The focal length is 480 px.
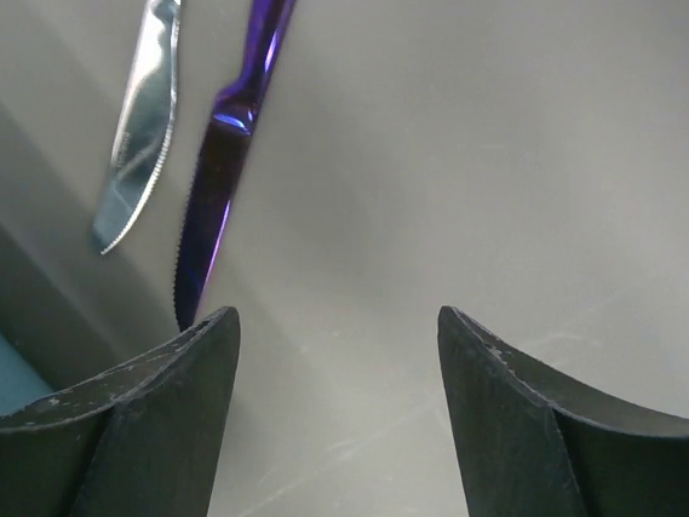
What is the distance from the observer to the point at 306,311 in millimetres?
225

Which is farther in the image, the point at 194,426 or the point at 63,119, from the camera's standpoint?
the point at 63,119

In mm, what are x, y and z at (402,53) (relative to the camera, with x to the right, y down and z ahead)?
(24, -85, 194)

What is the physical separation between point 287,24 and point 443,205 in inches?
3.95

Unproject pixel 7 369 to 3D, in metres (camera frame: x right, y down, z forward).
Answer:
(-0.136, 0.045, 0.192)

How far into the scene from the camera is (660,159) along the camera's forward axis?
199 mm

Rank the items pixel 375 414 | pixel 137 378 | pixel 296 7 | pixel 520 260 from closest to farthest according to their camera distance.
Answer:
pixel 137 378 < pixel 296 7 < pixel 520 260 < pixel 375 414

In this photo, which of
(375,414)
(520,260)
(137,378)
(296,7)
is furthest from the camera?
(375,414)

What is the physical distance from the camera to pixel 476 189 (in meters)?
0.207

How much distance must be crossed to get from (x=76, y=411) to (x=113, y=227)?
0.165 meters

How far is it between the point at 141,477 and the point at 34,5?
209 mm

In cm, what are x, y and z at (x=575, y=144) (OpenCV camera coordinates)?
(9.9, -4.9, 20.0)

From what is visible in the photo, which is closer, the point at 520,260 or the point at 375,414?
the point at 520,260

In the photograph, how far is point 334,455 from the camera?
245mm

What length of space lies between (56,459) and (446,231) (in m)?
0.179

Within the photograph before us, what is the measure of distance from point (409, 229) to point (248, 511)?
0.176 metres

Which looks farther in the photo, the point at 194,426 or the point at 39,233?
the point at 39,233

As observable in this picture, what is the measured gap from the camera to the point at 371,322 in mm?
225

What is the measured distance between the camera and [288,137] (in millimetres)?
205

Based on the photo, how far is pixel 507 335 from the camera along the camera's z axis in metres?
0.223

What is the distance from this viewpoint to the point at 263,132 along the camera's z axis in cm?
20.5

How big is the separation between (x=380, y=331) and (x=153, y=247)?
0.113 meters

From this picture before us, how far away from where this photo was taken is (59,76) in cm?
20.4
